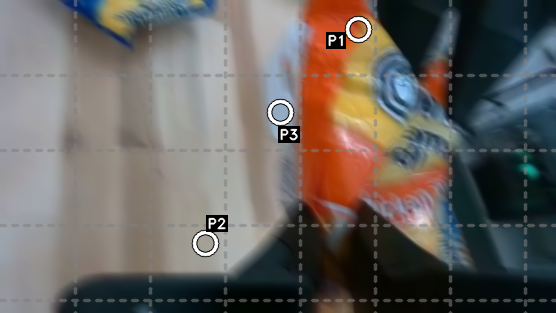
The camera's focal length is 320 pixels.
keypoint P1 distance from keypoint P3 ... 12.5 inches
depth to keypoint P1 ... 3.6 inches
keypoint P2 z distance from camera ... 12.7 inches
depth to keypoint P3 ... 16.0 inches
